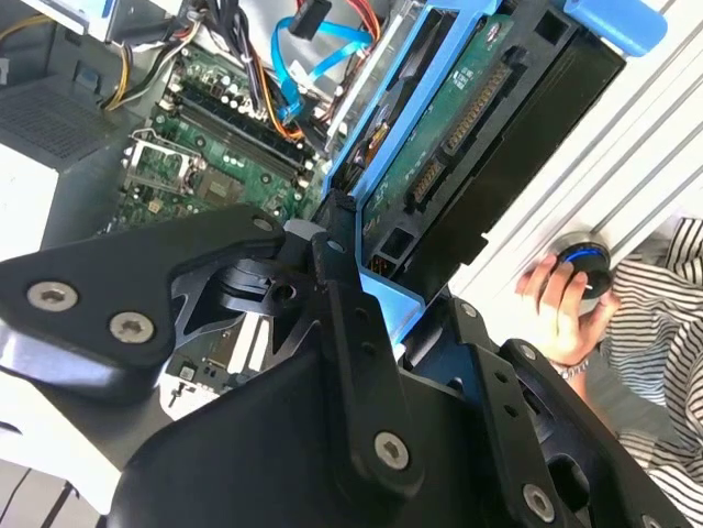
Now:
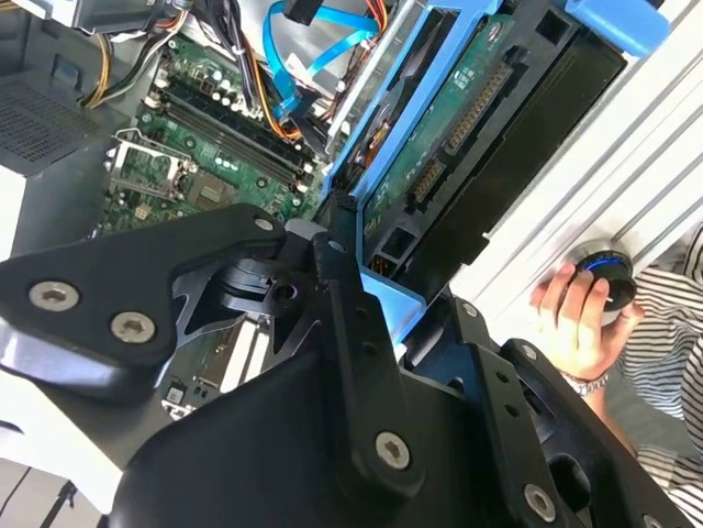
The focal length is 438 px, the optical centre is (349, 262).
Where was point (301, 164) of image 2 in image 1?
[302, 161]
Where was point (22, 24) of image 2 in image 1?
[48, 34]
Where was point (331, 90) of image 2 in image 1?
[330, 94]
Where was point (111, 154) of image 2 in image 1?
[128, 152]
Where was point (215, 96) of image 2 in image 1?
[224, 99]
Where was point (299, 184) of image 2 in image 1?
[300, 179]
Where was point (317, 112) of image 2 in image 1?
[317, 114]
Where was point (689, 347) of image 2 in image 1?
[671, 337]
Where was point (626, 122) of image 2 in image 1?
[602, 123]
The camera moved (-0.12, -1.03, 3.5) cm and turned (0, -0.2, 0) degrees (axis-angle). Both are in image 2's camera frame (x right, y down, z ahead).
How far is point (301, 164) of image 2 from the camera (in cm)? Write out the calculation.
Match in image 1: (302, 161)
Lens distortion: small
Without the rotation = (302, 161) rotated by (0, 0.2, 0) degrees = (304, 161)
Shift in x = 304 − 301 = 3 px, too small to triangulate
Depth by eye ≈ 40.5 cm
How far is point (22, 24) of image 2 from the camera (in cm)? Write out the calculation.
Match in image 1: (48, 34)
Lens distortion: small
Without the rotation = (48, 34) rotated by (0, 0.2, 0) degrees = (50, 35)
Shift in x = 50 − 22 = 28 px
Pixels from centre = 50 − 349 = -299 px
Depth = (focal length × move right − pixels from centre × move ahead) ÷ shift = (438 × (-0.12) − (-299) × 3.5) ÷ 28 = (-52.56 − (-1046.5)) ÷ 28 = 993.94 ÷ 28 = 35.5 cm
